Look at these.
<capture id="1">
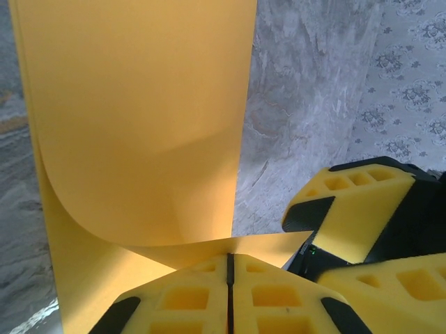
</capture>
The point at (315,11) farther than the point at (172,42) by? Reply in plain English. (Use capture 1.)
The point at (315,11) sits deeper in the scene than the point at (172,42), by 10.2 cm.

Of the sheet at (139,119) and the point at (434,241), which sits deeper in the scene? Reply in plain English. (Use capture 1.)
From the camera's viewpoint, the farther of the sheet at (139,119) and the point at (434,241) is the point at (434,241).

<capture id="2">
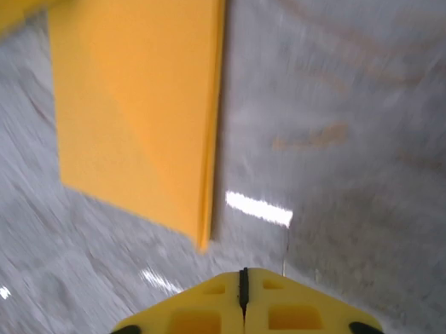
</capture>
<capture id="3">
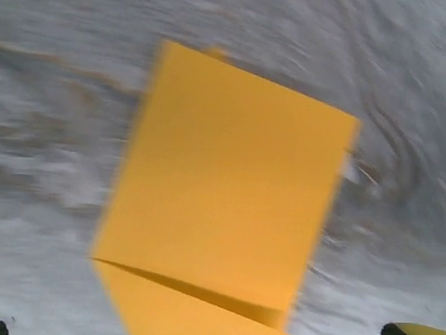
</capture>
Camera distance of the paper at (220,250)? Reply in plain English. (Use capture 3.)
The paper at (220,250) appears at a camera distance of 18.7 cm.

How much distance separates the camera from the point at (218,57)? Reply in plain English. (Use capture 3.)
Relative to the camera, the point at (218,57) sits at a depth of 20.1 cm.

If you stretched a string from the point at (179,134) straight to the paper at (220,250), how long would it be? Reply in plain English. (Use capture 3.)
Taking depth into account, the point at (179,134) and the paper at (220,250) are 5.3 cm apart.

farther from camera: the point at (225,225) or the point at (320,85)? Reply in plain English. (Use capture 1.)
Of the point at (225,225) and the point at (320,85), the camera is farther from the point at (320,85).

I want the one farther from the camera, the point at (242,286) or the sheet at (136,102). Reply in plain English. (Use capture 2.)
Looking at the point at (242,286) and the sheet at (136,102), the one further back is the sheet at (136,102).

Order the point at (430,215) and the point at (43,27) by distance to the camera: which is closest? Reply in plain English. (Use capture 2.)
Comparing the point at (430,215) and the point at (43,27), the smaller distance from the camera belongs to the point at (430,215).

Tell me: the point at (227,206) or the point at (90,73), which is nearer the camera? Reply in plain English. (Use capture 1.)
For the point at (227,206) versus the point at (90,73), closer to the camera is the point at (90,73).

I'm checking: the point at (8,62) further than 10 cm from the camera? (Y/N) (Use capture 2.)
Y.

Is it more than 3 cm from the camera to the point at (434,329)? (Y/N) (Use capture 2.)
Y.

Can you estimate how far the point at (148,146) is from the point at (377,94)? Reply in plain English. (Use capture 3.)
The point at (377,94) and the point at (148,146) sit about 13.3 cm from each other.

